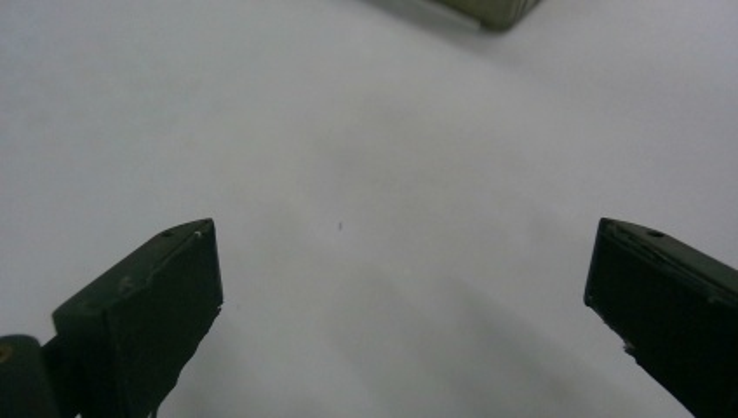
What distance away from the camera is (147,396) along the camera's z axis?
6.4 cm

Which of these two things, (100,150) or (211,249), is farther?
(100,150)

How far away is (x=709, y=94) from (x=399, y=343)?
7.25 inches

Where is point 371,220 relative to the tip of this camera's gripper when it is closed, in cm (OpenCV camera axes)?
(-0.8, -0.2, 3.5)

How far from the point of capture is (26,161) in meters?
0.167

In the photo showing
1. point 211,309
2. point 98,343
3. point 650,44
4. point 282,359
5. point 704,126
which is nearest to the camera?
point 98,343

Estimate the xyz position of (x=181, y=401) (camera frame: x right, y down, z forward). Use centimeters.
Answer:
(-5.8, 6.0, 11.7)

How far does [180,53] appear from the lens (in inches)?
7.88

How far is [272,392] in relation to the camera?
4.64 inches

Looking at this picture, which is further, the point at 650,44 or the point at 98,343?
the point at 650,44

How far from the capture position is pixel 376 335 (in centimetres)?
12.6

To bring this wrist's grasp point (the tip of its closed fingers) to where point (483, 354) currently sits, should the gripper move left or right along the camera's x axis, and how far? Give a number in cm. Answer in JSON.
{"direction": "right", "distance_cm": 2.8}

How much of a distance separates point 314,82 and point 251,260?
94 mm

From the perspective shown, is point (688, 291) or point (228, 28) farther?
point (228, 28)

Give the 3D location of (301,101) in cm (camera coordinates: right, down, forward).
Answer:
(-3.1, -5.1, 17.9)

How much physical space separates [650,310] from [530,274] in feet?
0.205

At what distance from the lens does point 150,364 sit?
2.57 inches

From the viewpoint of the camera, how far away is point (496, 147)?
0.163m

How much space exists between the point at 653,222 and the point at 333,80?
0.149 metres

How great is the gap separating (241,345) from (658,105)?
8.04 inches

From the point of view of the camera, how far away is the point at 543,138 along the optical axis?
164 mm

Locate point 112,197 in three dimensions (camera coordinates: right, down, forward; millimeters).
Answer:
(-106, -4, 156)

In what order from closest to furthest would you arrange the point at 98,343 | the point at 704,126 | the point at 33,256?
the point at 98,343 < the point at 33,256 < the point at 704,126

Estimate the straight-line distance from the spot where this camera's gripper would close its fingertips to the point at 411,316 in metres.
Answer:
0.035

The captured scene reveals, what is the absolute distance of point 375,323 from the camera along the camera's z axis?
12.8 centimetres

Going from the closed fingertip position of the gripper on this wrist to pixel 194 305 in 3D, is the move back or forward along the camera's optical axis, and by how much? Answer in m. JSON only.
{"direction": "back", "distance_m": 0.034}

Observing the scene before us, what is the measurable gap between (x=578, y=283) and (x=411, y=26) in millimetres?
153
